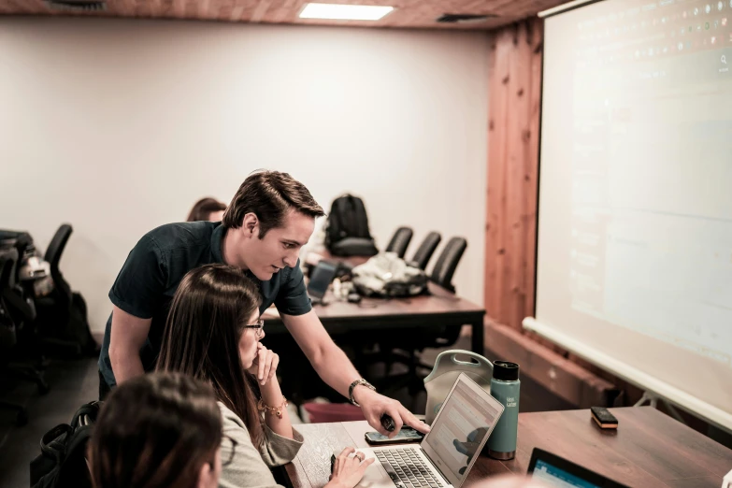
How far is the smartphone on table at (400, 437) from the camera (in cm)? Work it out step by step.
Opposite edges: (364, 439), (424, 434)
Actual span: about 16.4 cm
Apparent span = sqrt((424 - 364)^2 + (439 - 434)^2) = 60 px
Focal length: about 690 px
Depth = focal length * actual span / apparent span = 690 * 16.4 / 60 = 188.6 cm
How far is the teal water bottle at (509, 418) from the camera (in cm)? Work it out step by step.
Opposite edges: (508, 361), (501, 460)
Actual span: about 25.4 cm
Apparent span = sqrt((508 - 501)^2 + (460 - 361)^2) = 99 px
Depth = focal length * actual span / apparent span = 690 * 25.4 / 99 = 177.0 cm
